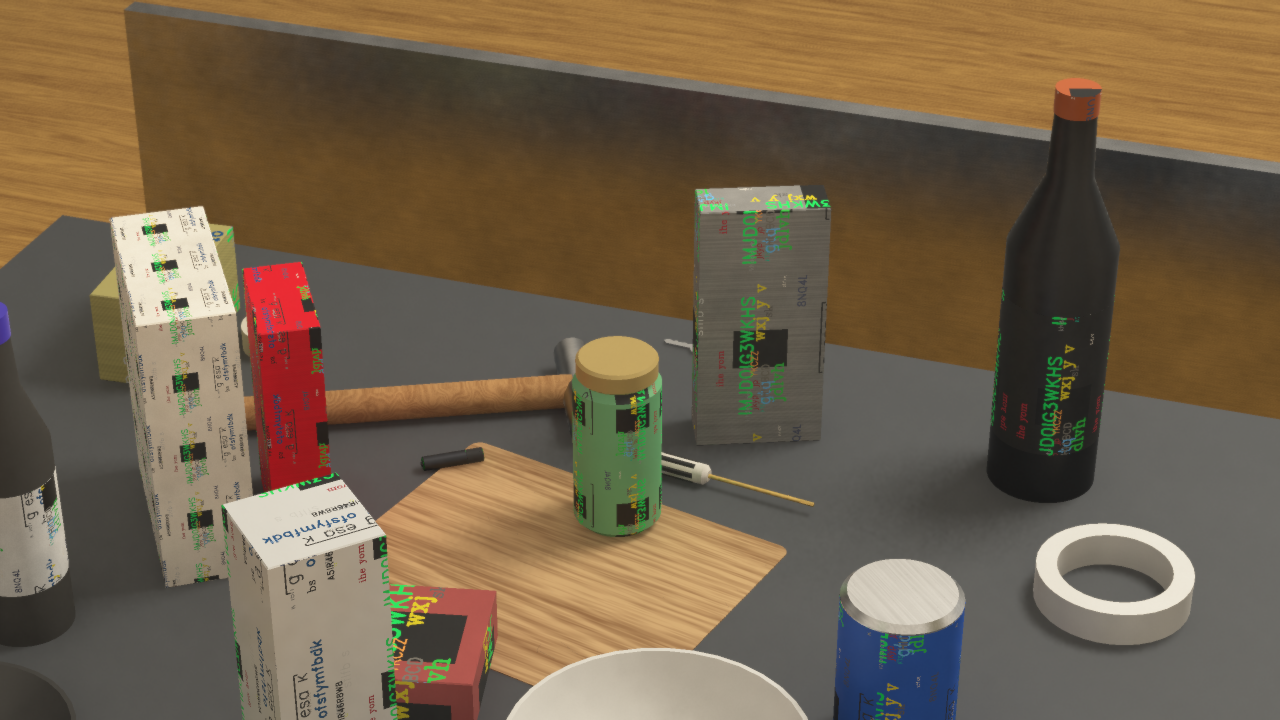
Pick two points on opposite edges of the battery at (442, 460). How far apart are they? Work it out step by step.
Real size ≈ 4.5 cm
Opposite edges: (421, 464), (483, 453)
Size in the image = √((483 - 421)² + (464 - 453)²) = 63 px
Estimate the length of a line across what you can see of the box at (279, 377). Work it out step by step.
Real size ≈ 4.8 cm
Opposite edges: (252, 380), (323, 373)
Size in the image = √((323 - 252)² + (380 - 373)²) = 71 px
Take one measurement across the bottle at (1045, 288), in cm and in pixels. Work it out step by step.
Real size ≈ 7.5 cm
Opposite edges: (1002, 285), (1114, 295)
Size in the image = √((1114 - 1002)² + (295 - 285)²) = 112 px
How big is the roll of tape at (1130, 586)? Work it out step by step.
Real size ≈ 10.1 cm
Opposite edges: (1035, 573), (1191, 595)
Size in the image = √((1191 - 1035)² + (595 - 573)²) = 158 px
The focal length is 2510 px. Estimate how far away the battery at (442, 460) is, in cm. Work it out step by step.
Depth = focal length · real size / size in the image = 2510 · 4.5 / 63 = 179.3 cm
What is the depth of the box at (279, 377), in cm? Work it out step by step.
Depth = focal length · real size / size in the image = 2510 · 4.8 / 71 = 169.7 cm
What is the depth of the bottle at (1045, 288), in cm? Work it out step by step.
Depth = focal length · real size / size in the image = 2510 · 7.5 / 112 = 168.1 cm
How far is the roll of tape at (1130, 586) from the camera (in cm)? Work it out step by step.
Depth = focal length · real size / size in the image = 2510 · 10.1 / 158 = 160.4 cm
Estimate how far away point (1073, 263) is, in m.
1.662
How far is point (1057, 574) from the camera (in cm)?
164.4
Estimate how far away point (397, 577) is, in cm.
167.9
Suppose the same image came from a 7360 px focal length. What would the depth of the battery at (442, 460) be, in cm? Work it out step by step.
Depth = focal length · real size / size in the image = 7360 · 4.5 / 63 = 525.7 cm
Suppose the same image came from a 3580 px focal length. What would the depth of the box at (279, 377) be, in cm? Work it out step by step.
Depth = focal length · real size / size in the image = 3580 · 4.8 / 71 = 242.0 cm
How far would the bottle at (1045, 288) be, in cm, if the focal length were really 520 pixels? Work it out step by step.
Depth = focal length · real size / size in the image = 520 · 7.5 / 112 = 34.8 cm
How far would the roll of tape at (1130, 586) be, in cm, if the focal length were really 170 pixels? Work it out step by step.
Depth = focal length · real size / size in the image = 170 · 10.1 / 158 = 10.9 cm
